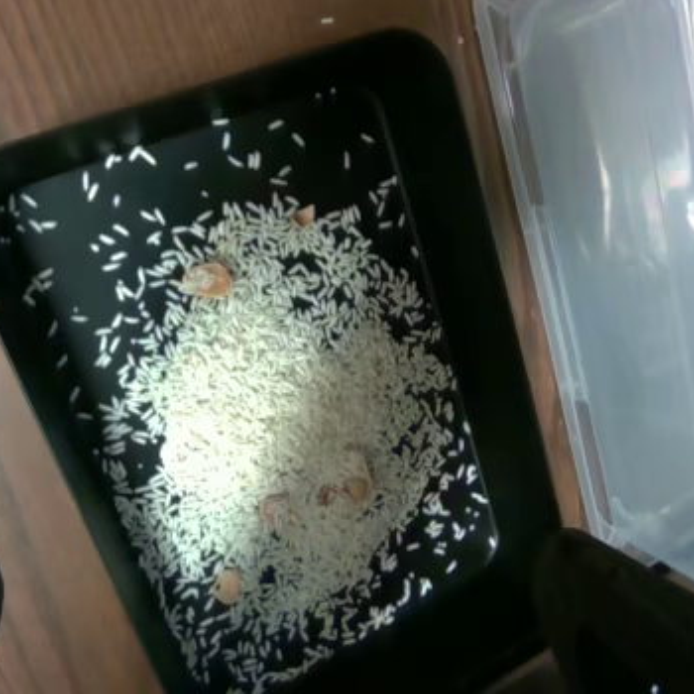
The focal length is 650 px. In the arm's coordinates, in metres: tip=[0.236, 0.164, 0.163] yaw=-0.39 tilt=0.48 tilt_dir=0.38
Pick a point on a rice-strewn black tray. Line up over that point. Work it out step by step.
Rice-strewn black tray: at (361, 98)
Spot straight below the gripper: (108, 366)
Gap right in the image ≈ 0.108 m
Gap up in the image ≈ 0.113 m
Image right, in the arm's axes = (cos(yaw), sin(yaw)) = (cos(-0.39), sin(-0.39)) = (0.925, -0.380)
Image up, in the arm's axes = (-sin(yaw), cos(yaw)) = (0.380, 0.925)
Move = gap right × image right + gap up × image up = 0.108 × (0.925, -0.380) + 0.113 × (0.380, 0.925) = (0.143, 0.063) m
New position = tip + move = (0.236, 0.164) + (0.143, 0.063) = (0.379, 0.227) m
Distance to move = √(0.143² + 0.063²) = 0.156 m
Lined up before the move (within 0.02 m)? 0.156 ≥ 0.02, so no
